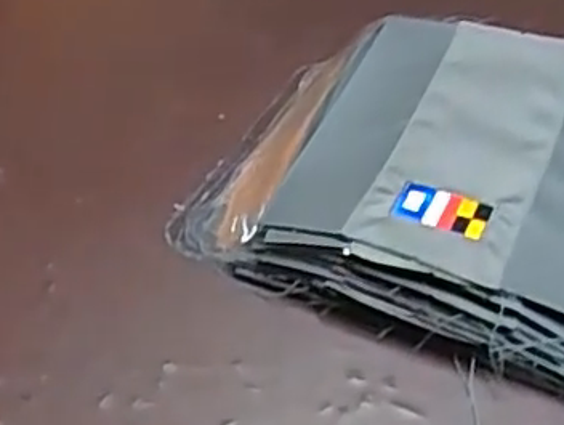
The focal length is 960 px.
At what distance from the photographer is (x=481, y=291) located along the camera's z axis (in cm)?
47.2

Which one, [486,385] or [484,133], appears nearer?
[486,385]

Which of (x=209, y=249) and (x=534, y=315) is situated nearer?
(x=534, y=315)

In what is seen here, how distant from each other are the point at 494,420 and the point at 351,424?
0.220 ft

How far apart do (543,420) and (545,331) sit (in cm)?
4.2

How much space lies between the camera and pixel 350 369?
1.529 feet

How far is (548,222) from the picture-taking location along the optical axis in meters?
0.512

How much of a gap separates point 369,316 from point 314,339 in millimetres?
30

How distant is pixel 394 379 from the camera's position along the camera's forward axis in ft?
1.527

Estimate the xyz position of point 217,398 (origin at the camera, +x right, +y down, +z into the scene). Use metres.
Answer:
(-0.031, 0.088, 0.449)

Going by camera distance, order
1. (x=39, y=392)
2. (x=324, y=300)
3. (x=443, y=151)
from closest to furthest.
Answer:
(x=39, y=392)
(x=324, y=300)
(x=443, y=151)

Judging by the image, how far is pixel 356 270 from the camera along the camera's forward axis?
489 mm

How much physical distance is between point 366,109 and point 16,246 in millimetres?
219

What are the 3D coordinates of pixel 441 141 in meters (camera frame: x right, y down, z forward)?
(0.093, -0.041, 0.563)

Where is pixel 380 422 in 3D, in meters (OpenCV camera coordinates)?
(0.045, 0.097, 0.445)

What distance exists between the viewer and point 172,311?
1.617 feet

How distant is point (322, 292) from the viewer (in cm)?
49.5

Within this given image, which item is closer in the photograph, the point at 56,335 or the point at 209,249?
the point at 56,335

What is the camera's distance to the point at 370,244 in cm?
49.2

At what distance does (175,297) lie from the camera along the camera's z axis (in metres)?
0.503

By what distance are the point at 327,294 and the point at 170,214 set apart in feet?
0.383

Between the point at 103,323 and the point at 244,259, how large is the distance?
0.271 ft

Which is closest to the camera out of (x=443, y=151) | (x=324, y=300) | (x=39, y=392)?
(x=39, y=392)
